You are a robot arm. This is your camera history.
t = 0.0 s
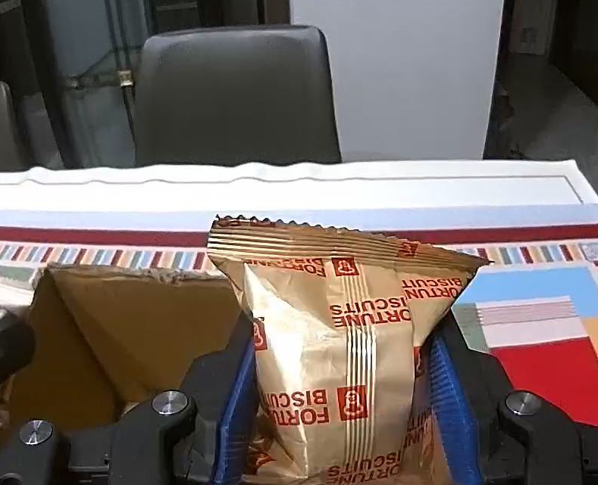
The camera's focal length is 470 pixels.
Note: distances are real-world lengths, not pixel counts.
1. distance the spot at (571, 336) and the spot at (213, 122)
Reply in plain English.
About 689 mm apart.
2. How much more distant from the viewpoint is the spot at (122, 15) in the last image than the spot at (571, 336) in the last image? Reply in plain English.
My estimate is 929 mm.
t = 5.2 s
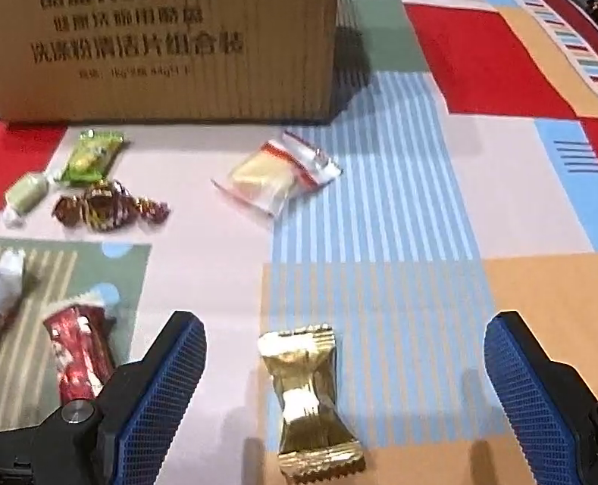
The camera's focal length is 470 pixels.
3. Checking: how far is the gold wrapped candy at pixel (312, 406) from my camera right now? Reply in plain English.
Around 164 mm.
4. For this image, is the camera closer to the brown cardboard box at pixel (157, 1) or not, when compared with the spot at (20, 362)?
no
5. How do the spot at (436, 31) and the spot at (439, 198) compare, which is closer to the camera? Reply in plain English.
The spot at (439, 198), I think.
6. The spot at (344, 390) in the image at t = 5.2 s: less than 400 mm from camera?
yes
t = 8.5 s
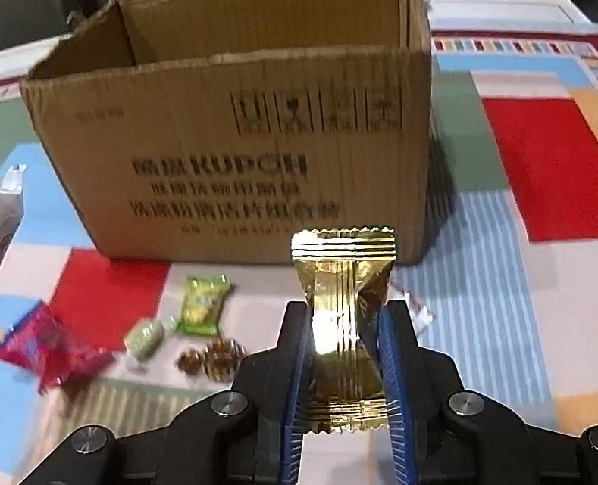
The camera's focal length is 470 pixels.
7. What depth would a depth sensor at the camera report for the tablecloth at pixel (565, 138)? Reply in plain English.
Close to 357 mm.
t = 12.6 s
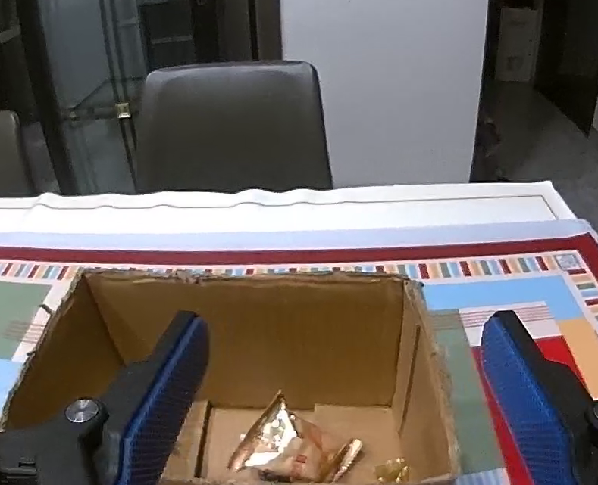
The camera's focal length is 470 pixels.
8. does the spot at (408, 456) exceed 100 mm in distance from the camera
yes
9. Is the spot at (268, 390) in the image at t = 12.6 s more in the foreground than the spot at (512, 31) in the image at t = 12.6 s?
yes
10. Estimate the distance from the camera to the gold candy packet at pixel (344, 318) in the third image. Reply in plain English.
Its depth is about 118 mm.
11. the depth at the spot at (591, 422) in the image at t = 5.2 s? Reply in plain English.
That's 72 mm.
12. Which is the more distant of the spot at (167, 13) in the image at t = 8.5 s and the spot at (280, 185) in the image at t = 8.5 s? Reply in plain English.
The farther one is the spot at (167, 13) in the image at t = 8.5 s.
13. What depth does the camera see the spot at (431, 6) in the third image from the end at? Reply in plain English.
It's roughly 394 mm from the lens.
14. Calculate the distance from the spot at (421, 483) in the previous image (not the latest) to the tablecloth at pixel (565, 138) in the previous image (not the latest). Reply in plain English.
385 mm or so.
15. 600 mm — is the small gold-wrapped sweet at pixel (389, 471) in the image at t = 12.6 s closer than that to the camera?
yes
